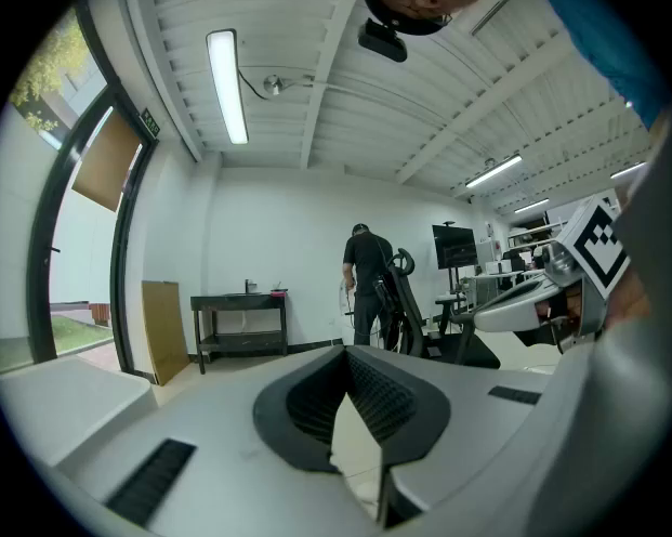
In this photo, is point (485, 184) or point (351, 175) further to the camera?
point (485, 184)

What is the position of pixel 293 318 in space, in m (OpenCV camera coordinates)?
(-0.568, 0.679, 2.123)

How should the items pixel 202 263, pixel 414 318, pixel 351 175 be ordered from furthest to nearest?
pixel 351 175 → pixel 202 263 → pixel 414 318

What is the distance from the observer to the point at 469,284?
2.612 m

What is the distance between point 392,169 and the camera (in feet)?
8.972

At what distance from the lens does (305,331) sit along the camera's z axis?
215.7cm

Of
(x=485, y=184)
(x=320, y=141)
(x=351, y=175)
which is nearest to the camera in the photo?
(x=320, y=141)

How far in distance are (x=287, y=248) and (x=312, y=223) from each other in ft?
1.629

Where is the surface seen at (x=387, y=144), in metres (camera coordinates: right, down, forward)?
(0.805, -1.944, 2.109)

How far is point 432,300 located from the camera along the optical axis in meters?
2.793

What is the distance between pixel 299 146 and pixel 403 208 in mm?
2026

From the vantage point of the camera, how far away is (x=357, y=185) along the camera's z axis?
247.2 cm

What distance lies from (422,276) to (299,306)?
217.7 cm

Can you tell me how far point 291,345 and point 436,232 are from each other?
2.718 meters

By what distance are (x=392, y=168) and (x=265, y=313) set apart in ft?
10.694

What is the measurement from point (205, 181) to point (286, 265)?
5.351 ft

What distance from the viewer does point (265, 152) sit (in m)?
2.099

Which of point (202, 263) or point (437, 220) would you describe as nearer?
point (202, 263)

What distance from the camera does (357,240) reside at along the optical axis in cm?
128.0

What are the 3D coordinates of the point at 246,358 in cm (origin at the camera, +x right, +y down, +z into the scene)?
(-102.7, 103.8, 161.5)

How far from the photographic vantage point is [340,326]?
7.093 feet

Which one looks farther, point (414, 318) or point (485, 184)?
point (485, 184)

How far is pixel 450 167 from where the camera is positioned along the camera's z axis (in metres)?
2.489
